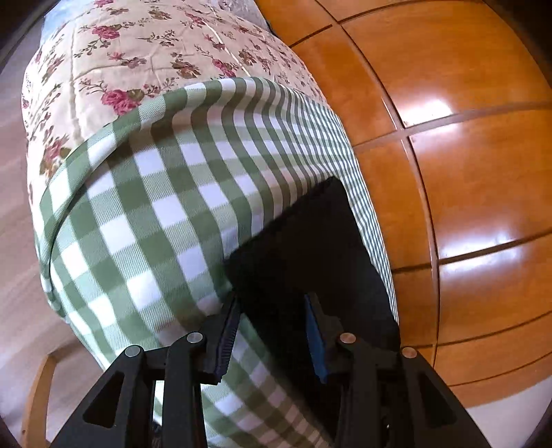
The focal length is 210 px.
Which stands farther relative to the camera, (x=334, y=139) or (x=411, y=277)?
(x=411, y=277)

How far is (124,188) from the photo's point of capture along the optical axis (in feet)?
0.252

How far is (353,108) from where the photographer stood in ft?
1.472

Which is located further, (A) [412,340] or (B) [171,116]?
(A) [412,340]

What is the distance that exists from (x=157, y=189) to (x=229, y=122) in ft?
0.271

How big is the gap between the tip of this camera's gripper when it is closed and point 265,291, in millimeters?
14

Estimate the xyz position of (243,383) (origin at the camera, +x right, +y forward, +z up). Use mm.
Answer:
(-18, 107, -88)

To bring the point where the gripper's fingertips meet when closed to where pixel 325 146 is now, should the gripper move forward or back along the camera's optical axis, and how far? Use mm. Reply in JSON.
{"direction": "forward", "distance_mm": 167}

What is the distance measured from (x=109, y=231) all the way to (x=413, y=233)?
633mm

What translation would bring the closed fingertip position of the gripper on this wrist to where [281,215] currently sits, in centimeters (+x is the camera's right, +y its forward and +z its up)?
(0.6, 3.0, 5.2)

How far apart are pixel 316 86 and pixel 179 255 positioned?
47.3 centimetres

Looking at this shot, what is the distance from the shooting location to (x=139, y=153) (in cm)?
8.3

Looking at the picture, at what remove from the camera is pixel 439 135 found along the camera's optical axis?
0.363 metres

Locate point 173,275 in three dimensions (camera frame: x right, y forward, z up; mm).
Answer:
(-46, 90, -17)

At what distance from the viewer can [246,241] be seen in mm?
130

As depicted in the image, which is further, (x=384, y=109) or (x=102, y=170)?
(x=384, y=109)

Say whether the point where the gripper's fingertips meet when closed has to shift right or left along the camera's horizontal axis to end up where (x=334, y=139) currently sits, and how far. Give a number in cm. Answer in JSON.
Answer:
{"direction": "right", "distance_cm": 11.3}

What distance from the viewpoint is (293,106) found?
23.4 centimetres

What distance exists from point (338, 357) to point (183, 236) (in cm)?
8.8

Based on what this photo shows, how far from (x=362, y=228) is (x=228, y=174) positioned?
0.306 meters

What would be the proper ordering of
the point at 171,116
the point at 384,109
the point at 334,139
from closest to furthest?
the point at 171,116
the point at 334,139
the point at 384,109

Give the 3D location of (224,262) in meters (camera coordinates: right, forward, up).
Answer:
(-0.027, 0.116, -0.013)

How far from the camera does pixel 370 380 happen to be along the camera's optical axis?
52 millimetres

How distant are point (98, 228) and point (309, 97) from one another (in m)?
0.375

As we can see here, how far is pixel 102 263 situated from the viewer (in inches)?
2.57

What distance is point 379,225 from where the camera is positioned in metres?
0.549

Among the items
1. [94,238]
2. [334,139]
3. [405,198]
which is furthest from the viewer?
[405,198]
